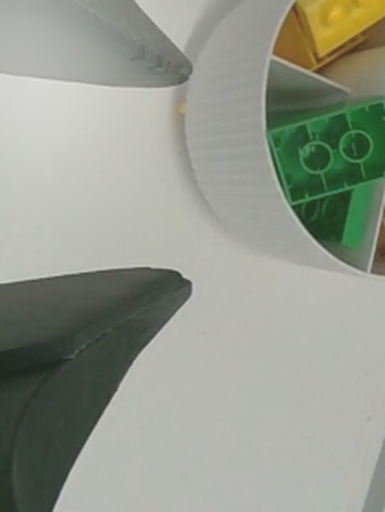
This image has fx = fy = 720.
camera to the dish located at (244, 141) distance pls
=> Roughly 29 cm
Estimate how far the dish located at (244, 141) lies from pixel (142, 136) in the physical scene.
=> Roughly 8 cm
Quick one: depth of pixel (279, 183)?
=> Roughly 29 cm
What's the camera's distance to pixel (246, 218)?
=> Roughly 32 cm
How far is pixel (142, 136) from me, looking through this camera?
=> Roughly 36 cm
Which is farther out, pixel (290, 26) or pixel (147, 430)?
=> Pixel (147, 430)
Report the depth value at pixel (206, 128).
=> Roughly 32 cm
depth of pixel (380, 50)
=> Roughly 30 cm
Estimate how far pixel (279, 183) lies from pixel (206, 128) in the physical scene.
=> Roughly 5 cm
